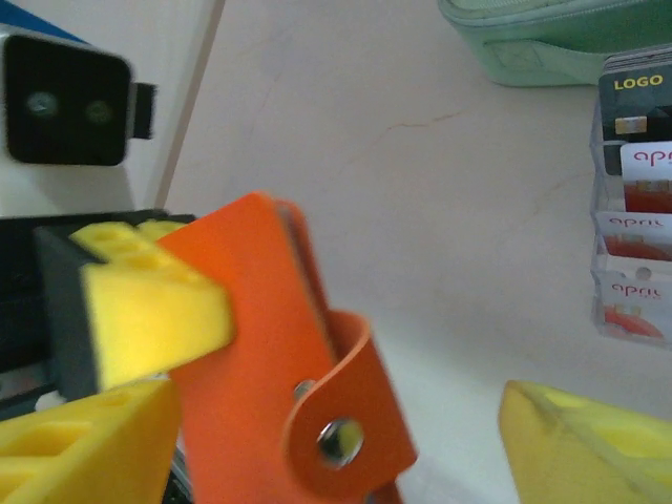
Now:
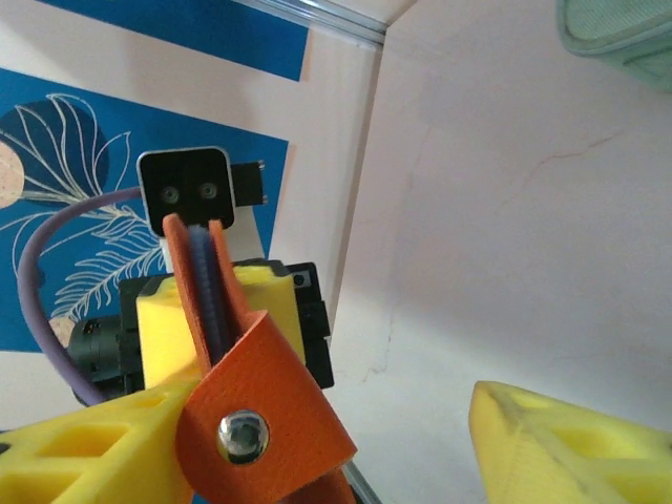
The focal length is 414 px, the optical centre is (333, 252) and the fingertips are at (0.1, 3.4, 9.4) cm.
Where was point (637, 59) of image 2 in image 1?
[495, 42]
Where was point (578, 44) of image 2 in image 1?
[454, 11]
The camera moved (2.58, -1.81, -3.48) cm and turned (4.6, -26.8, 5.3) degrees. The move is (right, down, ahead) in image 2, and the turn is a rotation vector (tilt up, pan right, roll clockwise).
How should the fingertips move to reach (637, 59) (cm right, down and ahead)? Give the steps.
In image 1: (495, 42)
Lens distortion: small
With the camera's turn undone = (495, 42) rotated by (-4.6, 26.8, -5.3) degrees = (747, -13)
Disparity in x = 747 - 637 = 110 px
Pixels from centre = 747 - 333 = 414 px
Depth = (focal length * move right - pixels from centre * move ahead) / disparity = (414 * 2.58 - 414 * (-3.48)) / 110 = (1068.12 - (-1440.72)) / 110 = 2508.84 / 110 = 22.8 cm
Right of the camera ~ 16.9 cm
Down from the camera ~ -10.8 cm
Offset = (right, down, depth) - fingertips = (16.9, -10.8, 22.8) - (0.1, 3.4, 9.4) = (16.8, -14.2, 13.4) cm
Between the fingers? no
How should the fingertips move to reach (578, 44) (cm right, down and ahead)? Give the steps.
In image 1: (454, 11)
Lens distortion: small
With the camera's turn undone = (454, 11) rotated by (-4.6, 26.8, -5.3) degrees = (674, -29)
Disparity in x = 674 - 578 = 96 px
Pixels from centre = 674 - 333 = 341 px
Depth = (focal length * move right - pixels from centre * move ahead) / disparity = (414 * 2.58 - 341 * (-3.48)) / 96 = (1068.12 - (-1186.68)) / 96 = 2254.8 / 96 = 23.5 cm
Right of the camera = (x - centre x) * depth / focal length = (578 - 333) * 23.5 / 414 = 13.9 cm
Down from the camera = (y - centre y) * depth / focal length = (44 - 252) * 23.5 / 414 = -11.8 cm
Offset = (right, down, depth) - fingertips = (13.9, -11.8, 23.5) - (0.1, 3.4, 9.4) = (13.8, -15.2, 14.1) cm
Between the fingers? no
